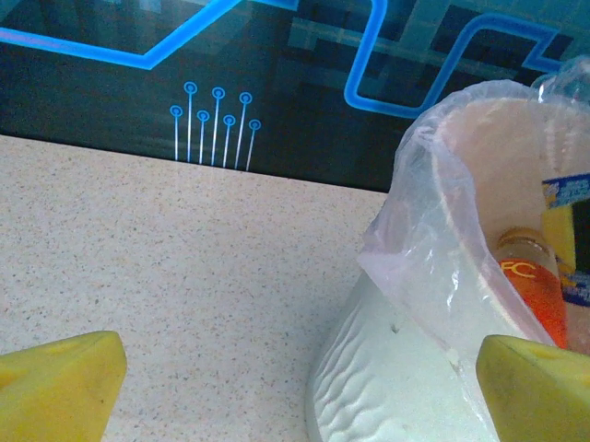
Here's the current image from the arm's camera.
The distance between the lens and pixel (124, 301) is 15.5 inches.
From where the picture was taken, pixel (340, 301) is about 18.0 inches away.
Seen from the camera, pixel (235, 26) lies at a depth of 16.5 inches.
